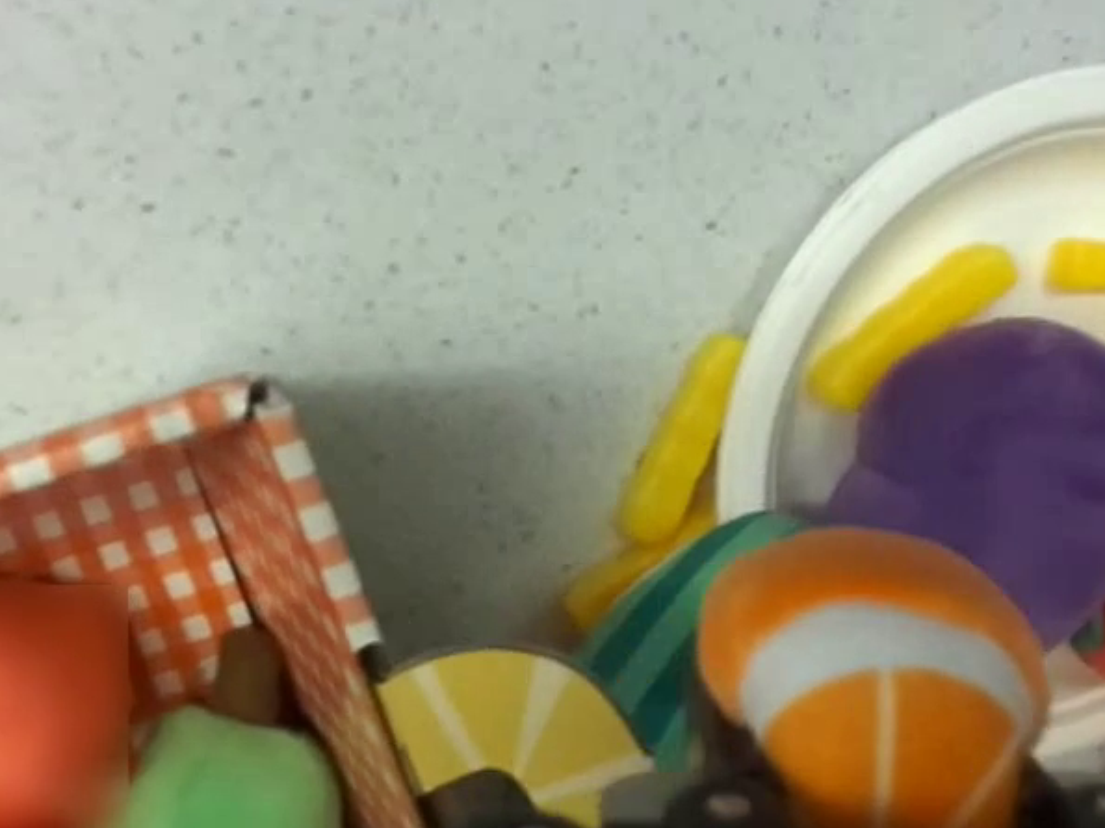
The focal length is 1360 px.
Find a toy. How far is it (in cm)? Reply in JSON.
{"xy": [974, 275], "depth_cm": 31.9}
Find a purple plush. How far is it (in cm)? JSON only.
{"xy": [1007, 470], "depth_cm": 28.5}
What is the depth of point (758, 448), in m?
0.314
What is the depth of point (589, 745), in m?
0.221
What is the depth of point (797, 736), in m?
0.139
